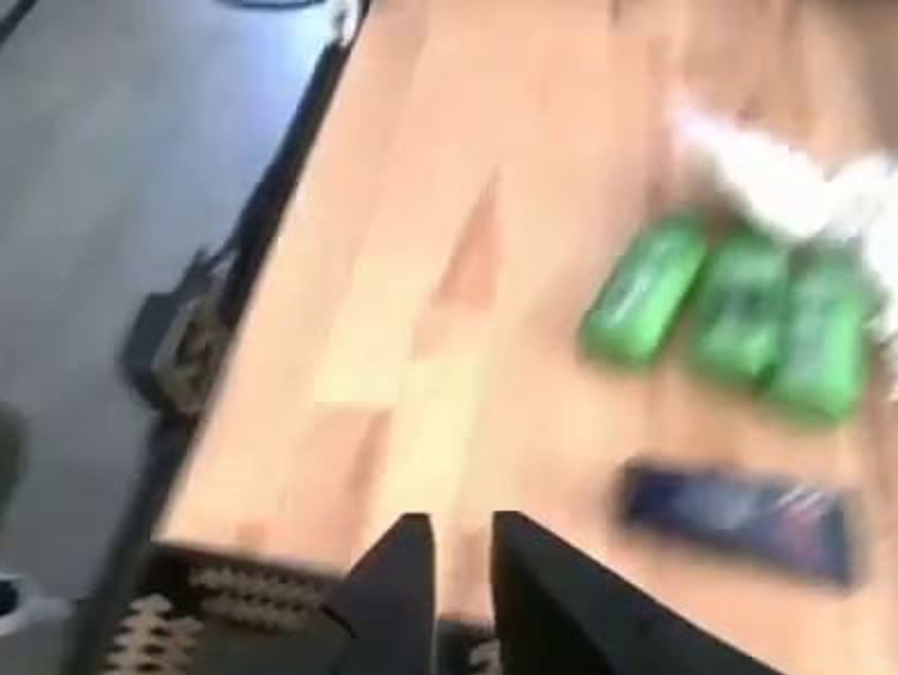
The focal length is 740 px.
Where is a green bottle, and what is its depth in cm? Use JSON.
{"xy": [627, 322], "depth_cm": 35.8}
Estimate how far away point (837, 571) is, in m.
0.302
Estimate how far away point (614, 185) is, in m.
0.444
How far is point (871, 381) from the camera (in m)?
0.357
